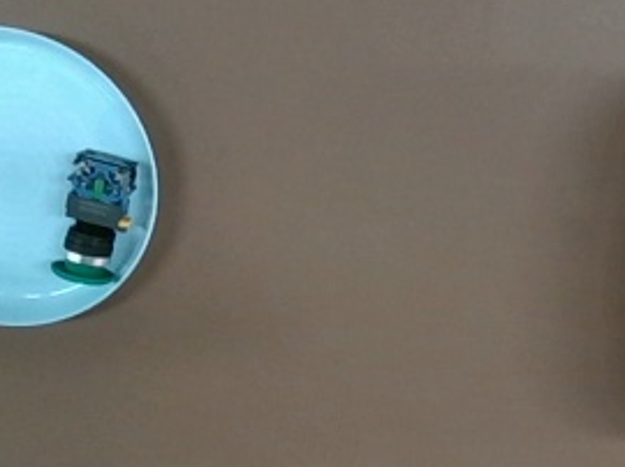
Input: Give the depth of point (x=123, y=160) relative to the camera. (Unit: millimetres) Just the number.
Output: 553
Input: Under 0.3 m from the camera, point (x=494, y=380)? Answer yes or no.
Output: no
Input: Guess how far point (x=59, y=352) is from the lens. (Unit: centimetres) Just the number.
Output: 60.3
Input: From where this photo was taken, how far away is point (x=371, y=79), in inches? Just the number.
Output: 21.8
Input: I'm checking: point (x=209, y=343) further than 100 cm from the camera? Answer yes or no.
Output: no
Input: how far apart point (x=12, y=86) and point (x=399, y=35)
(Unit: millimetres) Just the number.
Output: 235
